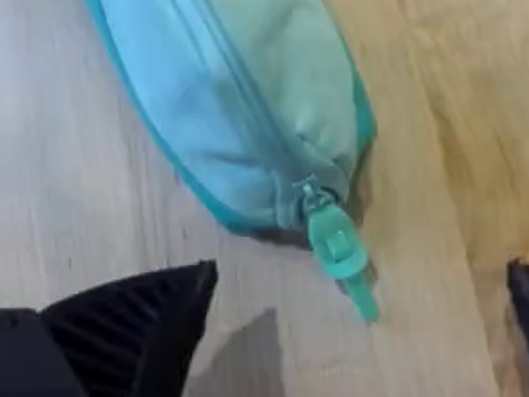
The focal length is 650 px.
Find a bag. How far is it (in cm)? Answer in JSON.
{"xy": [225, 54], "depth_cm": 19.8}
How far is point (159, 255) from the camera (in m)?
0.28
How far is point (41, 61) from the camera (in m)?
0.30
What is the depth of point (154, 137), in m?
0.27
